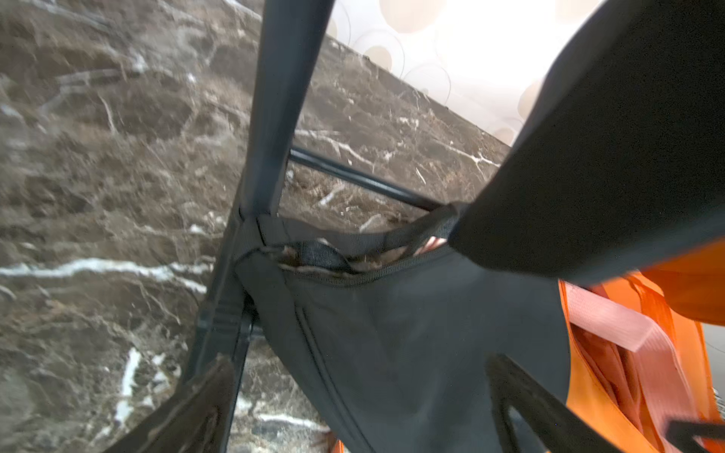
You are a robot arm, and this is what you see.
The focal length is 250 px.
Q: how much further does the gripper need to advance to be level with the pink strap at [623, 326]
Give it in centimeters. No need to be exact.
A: It's 14 centimeters.
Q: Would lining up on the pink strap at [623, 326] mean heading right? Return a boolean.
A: True
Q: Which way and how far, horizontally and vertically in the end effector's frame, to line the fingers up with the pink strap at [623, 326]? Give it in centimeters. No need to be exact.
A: Go 29 centimeters right and 13 centimeters down.
